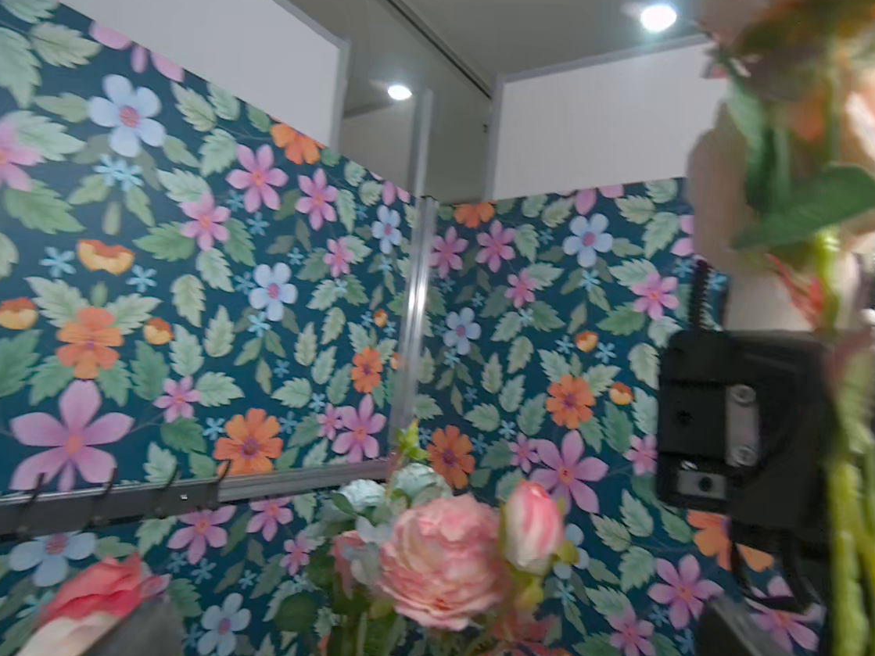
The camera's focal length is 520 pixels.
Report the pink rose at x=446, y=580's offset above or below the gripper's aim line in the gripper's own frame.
Down: 9.9 centimeters
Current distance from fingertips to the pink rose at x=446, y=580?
About 13.2 centimeters
